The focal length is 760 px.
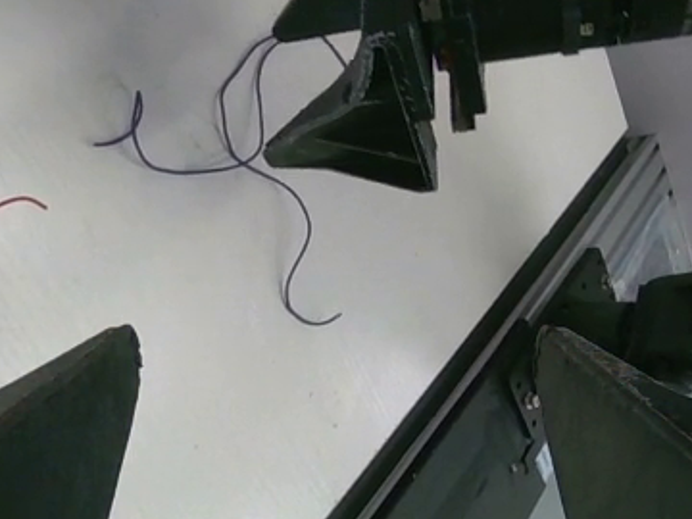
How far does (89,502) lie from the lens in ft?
0.394

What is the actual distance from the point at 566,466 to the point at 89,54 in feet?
1.009

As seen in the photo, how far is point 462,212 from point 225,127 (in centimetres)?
22.4

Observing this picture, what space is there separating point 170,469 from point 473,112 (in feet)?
0.758

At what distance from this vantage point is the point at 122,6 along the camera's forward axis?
0.370 meters

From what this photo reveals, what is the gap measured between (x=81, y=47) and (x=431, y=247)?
28.2cm

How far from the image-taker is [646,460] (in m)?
0.095

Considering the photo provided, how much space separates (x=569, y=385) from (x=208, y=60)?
328 millimetres

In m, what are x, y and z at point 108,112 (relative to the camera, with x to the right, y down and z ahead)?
(-0.115, -0.071, 0.363)

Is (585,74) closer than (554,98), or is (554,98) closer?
(554,98)

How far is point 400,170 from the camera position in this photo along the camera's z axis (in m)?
0.325

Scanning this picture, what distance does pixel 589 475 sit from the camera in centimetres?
11.7

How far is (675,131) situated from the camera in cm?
82.9

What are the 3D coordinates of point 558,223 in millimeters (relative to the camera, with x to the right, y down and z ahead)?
(193, -32, 685)

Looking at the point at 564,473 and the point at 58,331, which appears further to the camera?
the point at 58,331

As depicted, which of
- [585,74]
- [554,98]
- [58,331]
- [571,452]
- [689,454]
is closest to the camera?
[689,454]

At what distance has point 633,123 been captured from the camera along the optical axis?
851 mm

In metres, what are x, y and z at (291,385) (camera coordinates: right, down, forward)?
(-0.032, 0.074, 0.443)

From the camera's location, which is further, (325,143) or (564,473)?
(325,143)

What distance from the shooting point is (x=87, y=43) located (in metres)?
0.357

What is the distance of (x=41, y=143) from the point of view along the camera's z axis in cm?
33.9

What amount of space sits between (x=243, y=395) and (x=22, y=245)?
0.147 metres

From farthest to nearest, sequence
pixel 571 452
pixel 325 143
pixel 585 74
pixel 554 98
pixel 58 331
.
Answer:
pixel 585 74 > pixel 554 98 > pixel 58 331 > pixel 325 143 > pixel 571 452
